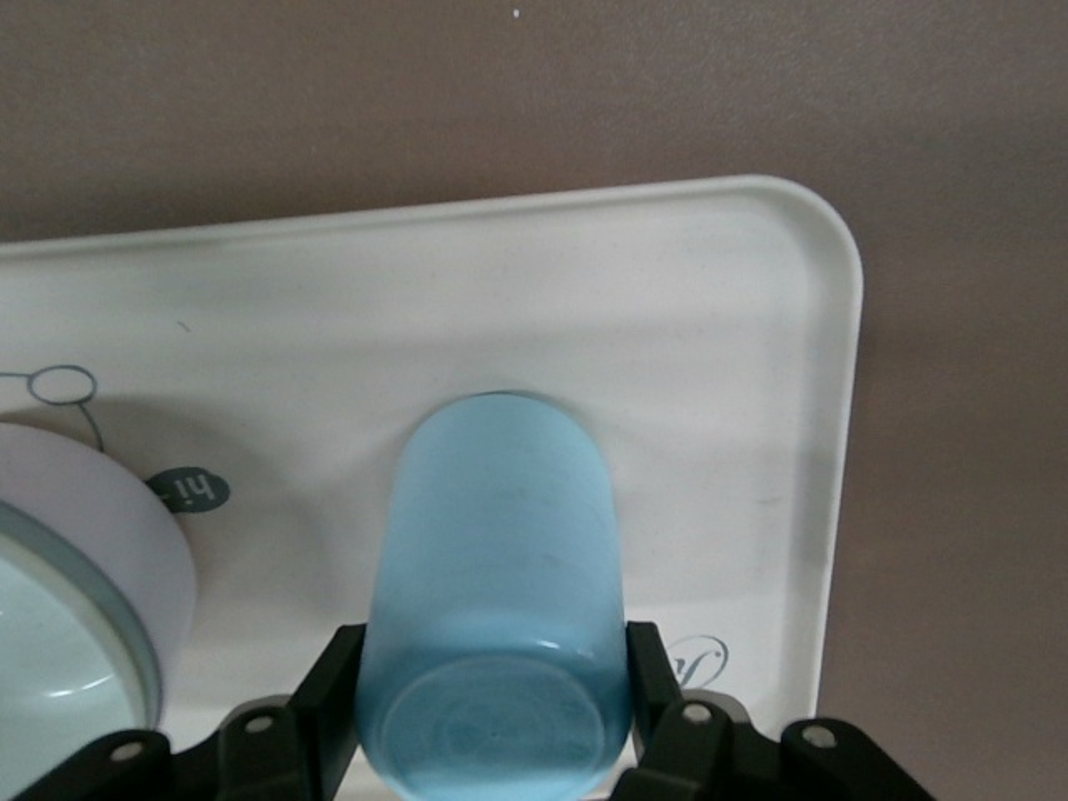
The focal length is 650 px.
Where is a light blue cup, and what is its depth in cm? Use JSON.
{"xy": [496, 584], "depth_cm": 12.5}
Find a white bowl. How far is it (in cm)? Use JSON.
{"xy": [75, 584], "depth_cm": 14.5}
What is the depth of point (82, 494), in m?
0.166
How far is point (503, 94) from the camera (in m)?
0.162
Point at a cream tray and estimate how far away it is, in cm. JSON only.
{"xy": [718, 334], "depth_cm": 18.7}
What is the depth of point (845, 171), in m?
0.173
